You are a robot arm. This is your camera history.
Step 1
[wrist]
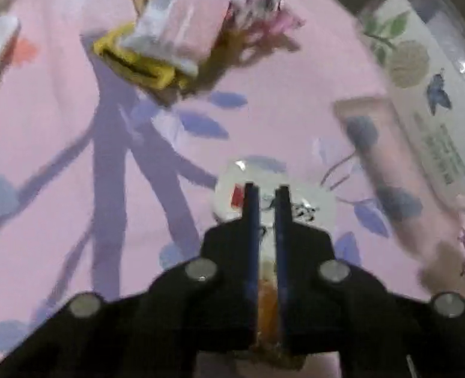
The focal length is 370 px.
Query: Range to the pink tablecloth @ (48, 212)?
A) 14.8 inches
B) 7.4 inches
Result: B)
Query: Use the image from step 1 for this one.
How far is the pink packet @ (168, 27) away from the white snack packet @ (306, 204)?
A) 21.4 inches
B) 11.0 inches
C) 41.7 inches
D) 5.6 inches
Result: D)
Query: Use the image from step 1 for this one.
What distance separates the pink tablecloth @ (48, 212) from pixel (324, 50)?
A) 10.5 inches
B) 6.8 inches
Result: A)
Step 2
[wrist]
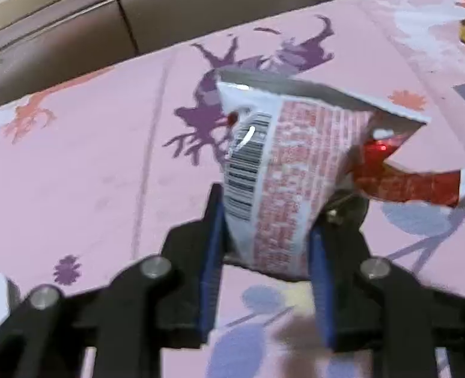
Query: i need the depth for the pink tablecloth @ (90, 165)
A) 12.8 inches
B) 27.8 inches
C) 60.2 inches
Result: A)
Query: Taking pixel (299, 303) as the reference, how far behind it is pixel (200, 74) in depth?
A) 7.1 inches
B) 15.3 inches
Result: A)
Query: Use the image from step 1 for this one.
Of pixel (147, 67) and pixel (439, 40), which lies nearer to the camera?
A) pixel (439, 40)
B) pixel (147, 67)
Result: A)
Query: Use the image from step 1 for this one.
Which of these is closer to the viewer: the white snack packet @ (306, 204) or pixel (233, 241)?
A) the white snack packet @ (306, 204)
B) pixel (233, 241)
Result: B)
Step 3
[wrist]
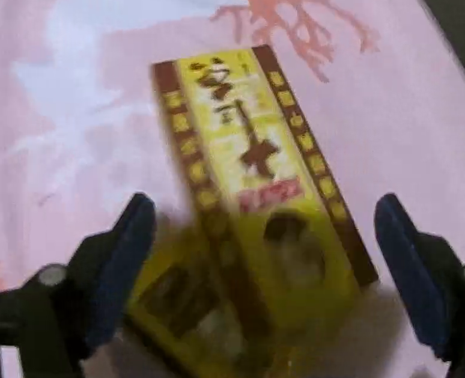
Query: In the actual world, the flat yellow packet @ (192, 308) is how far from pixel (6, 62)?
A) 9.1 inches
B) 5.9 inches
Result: B)
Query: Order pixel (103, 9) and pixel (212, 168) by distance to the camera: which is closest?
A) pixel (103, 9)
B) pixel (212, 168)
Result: B)
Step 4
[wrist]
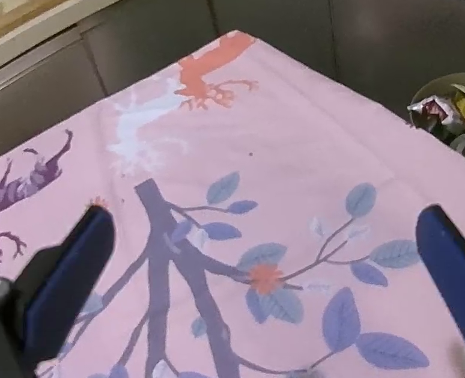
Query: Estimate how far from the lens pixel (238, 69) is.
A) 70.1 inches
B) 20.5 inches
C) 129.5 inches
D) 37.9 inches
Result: B)
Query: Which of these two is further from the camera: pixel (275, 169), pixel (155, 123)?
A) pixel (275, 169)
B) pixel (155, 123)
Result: B)
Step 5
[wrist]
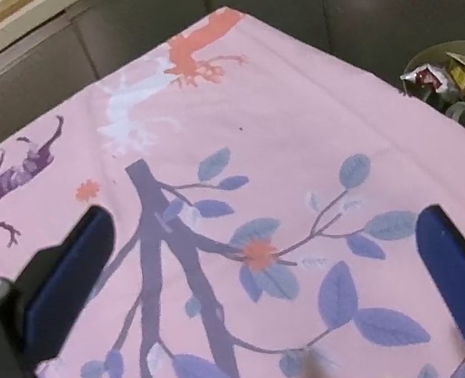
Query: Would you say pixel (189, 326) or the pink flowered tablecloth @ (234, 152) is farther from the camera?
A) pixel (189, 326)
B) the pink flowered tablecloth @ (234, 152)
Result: B)
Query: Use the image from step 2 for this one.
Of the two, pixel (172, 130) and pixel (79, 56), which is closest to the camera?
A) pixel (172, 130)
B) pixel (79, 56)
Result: A)
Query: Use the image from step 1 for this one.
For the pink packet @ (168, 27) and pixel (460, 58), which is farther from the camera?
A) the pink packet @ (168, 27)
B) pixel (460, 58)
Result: A)
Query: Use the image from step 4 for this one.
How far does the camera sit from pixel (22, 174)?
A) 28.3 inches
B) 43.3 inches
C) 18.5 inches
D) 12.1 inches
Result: C)
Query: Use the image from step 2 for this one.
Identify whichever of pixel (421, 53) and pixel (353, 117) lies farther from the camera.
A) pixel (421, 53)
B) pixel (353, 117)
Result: A)
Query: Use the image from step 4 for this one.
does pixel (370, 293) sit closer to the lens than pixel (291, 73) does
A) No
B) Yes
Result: B)
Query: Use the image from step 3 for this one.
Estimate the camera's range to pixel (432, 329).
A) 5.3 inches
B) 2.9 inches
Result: B)
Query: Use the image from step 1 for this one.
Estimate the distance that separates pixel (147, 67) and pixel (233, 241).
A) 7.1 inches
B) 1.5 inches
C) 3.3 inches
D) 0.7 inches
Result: A)
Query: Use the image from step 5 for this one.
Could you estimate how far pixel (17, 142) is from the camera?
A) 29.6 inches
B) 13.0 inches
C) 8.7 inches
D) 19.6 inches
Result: D)
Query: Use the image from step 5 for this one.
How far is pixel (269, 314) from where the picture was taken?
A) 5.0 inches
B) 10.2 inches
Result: B)
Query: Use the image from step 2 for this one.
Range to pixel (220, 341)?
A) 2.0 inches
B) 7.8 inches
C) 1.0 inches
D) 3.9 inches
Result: B)
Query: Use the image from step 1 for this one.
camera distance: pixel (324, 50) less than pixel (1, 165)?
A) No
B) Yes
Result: A)
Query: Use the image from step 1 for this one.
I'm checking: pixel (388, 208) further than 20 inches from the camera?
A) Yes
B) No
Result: B)
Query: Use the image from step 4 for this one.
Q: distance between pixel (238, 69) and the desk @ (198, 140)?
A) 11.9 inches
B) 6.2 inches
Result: B)
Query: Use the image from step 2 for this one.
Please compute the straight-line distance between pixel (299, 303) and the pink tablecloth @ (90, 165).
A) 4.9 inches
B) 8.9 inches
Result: B)
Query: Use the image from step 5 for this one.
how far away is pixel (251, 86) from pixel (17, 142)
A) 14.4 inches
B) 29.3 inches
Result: A)
